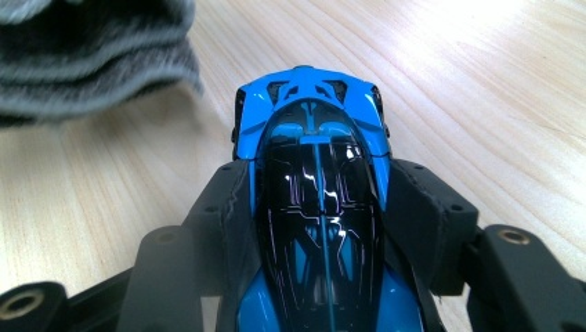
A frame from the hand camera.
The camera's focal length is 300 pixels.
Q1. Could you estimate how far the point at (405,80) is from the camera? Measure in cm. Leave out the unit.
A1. 17.4

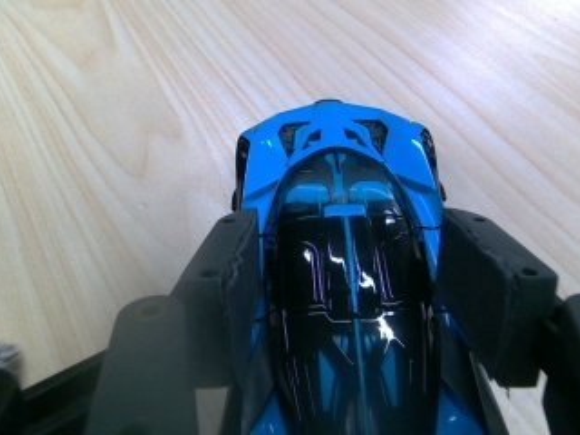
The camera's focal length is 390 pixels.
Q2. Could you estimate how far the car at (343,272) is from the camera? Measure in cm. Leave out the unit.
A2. 8.4

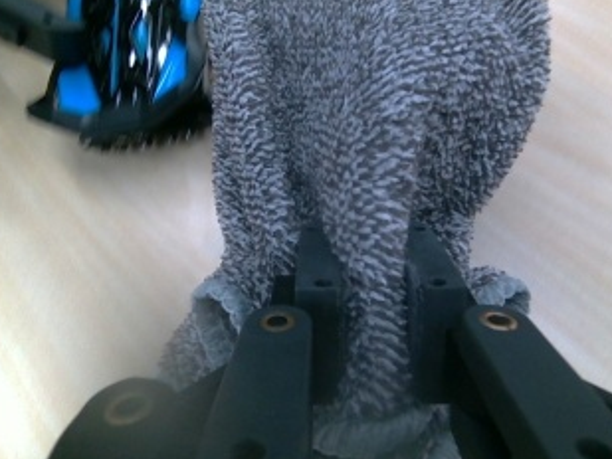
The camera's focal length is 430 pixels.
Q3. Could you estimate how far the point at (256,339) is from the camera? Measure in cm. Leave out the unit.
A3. 6.6

